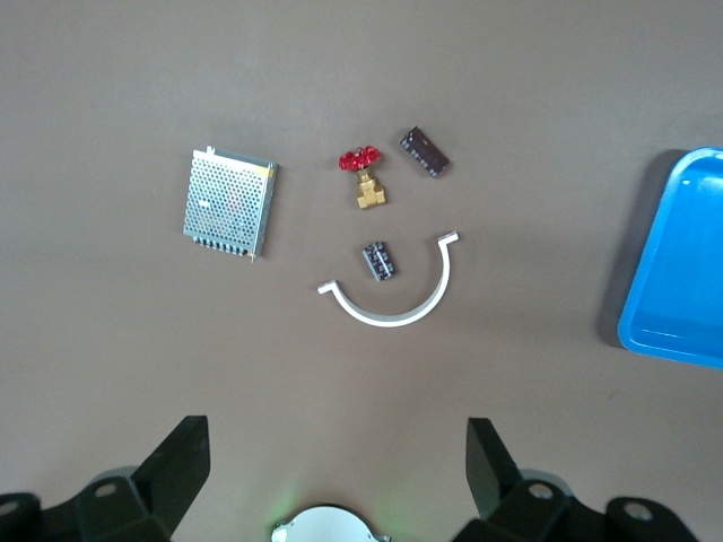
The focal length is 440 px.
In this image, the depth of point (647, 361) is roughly 60 cm.
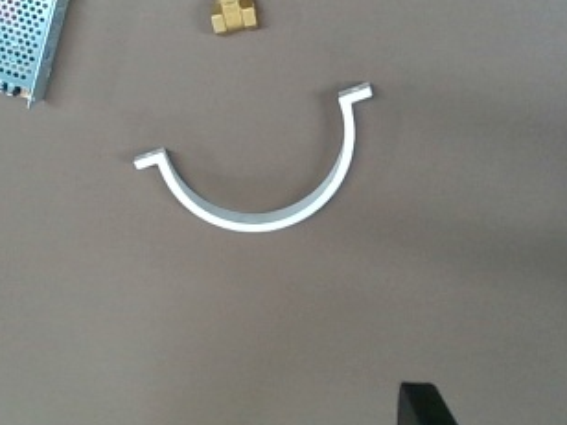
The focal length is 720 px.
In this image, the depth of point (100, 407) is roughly 68 cm.
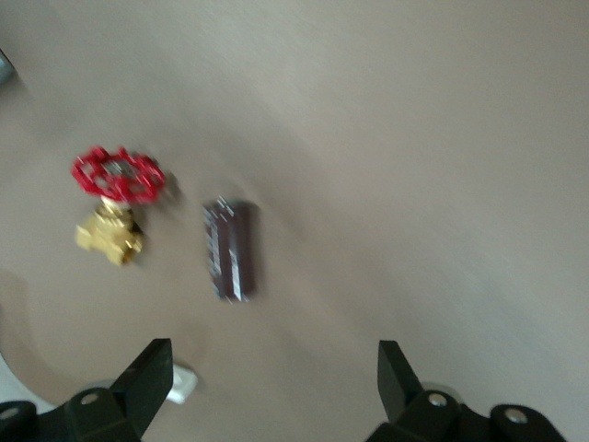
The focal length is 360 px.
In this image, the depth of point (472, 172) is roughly 22 cm.
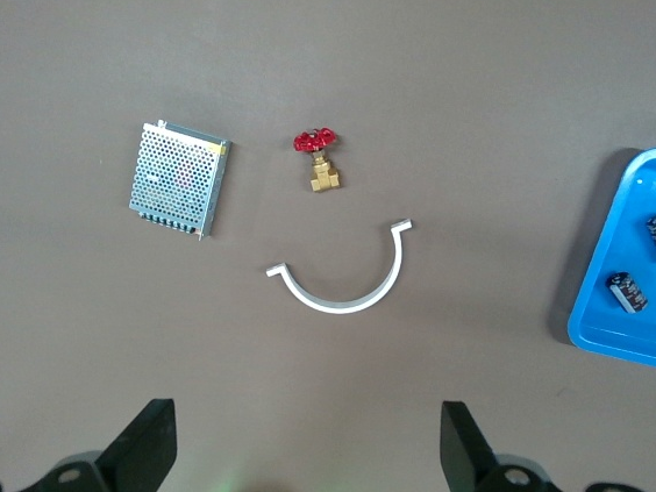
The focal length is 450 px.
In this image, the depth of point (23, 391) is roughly 69 cm.
